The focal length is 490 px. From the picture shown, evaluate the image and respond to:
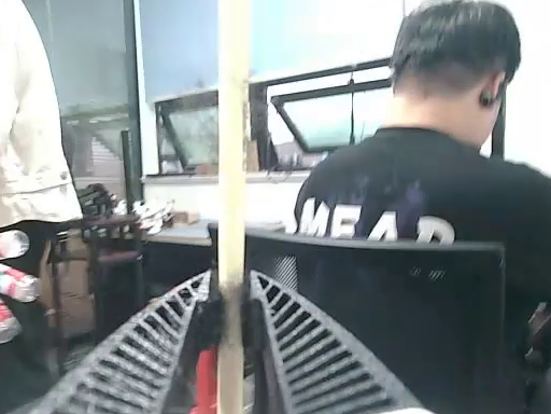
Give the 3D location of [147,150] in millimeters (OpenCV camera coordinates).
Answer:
(-739, -328, 2805)

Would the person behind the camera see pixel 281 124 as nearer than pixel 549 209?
No

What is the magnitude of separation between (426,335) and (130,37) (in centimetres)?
259.7

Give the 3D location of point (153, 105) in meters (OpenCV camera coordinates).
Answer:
(-0.697, -0.581, 2.760)

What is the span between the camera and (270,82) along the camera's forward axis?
2294mm

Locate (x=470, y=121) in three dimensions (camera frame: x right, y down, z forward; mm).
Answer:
(262, -115, 665)

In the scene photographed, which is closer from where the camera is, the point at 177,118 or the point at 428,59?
the point at 428,59

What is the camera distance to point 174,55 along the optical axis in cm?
263.1

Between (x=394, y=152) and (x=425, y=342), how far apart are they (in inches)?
9.58

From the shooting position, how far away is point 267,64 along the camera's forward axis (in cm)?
230.2

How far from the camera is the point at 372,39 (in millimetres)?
2024

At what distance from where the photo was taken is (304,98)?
221.8cm

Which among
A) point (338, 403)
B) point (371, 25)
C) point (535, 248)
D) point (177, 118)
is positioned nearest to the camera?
point (338, 403)

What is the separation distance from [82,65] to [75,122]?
32.0 cm

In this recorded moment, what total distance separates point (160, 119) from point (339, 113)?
3.660 feet

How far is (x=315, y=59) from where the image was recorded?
216.9 cm

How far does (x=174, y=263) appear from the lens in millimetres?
1921

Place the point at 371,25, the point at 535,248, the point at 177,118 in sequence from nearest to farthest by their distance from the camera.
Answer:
the point at 535,248 < the point at 371,25 < the point at 177,118

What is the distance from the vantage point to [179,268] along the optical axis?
6.266 ft

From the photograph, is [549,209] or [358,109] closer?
[549,209]

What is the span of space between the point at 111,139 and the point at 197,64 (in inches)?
26.47

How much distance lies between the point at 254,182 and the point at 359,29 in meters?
0.837

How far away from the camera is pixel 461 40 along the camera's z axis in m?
0.626
